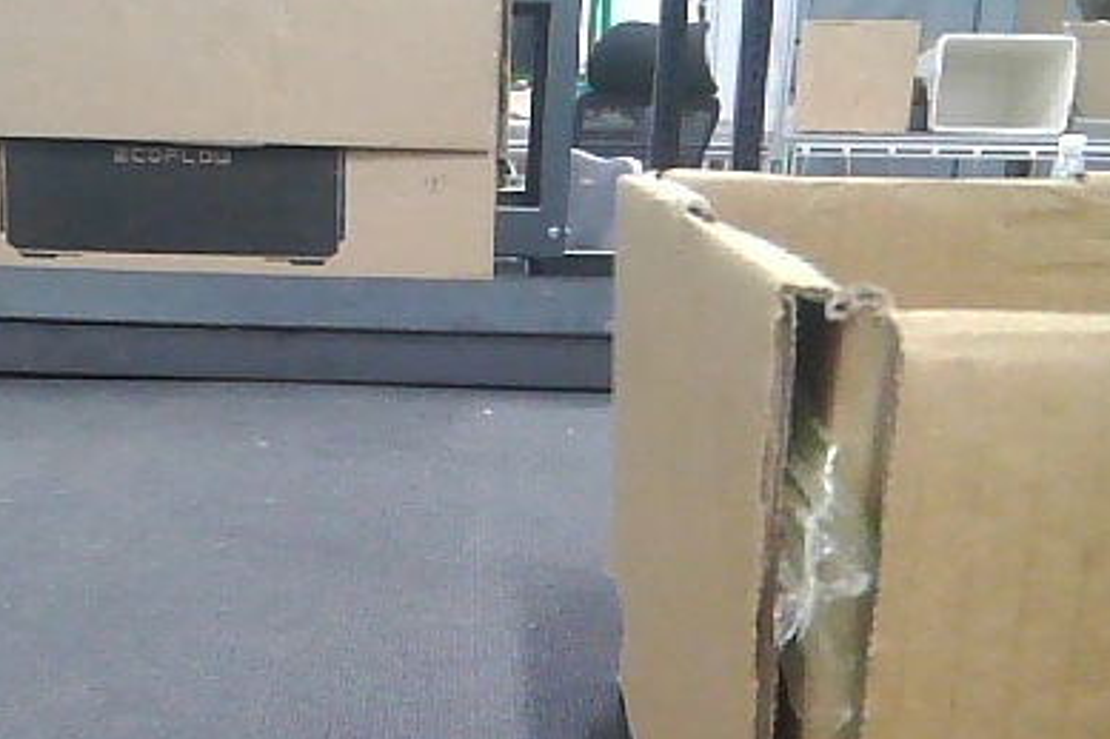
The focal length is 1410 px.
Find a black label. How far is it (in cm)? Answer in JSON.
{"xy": [75, 195], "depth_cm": 104.5}
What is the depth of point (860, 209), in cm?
49.2
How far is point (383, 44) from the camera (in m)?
1.023
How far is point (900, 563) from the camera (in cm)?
20.8
